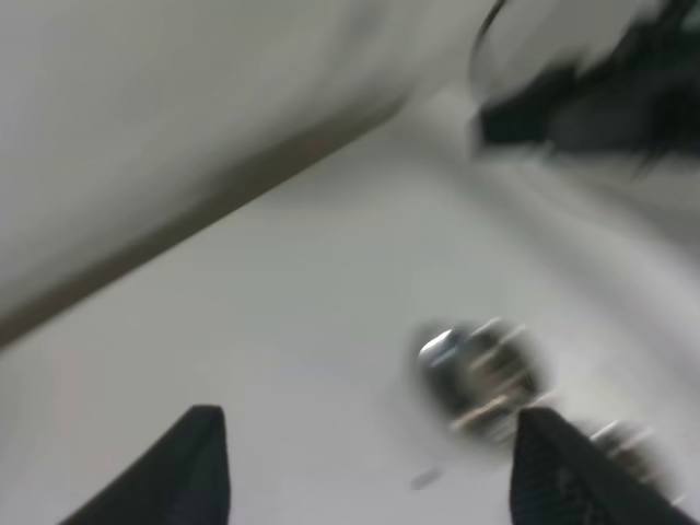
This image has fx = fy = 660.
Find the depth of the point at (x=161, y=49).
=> It's about 34.3 centimetres away.
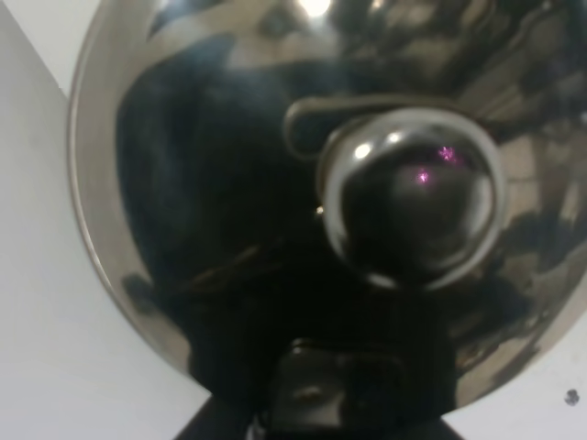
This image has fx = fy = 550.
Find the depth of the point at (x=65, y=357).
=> It's about 35.7 centimetres away.
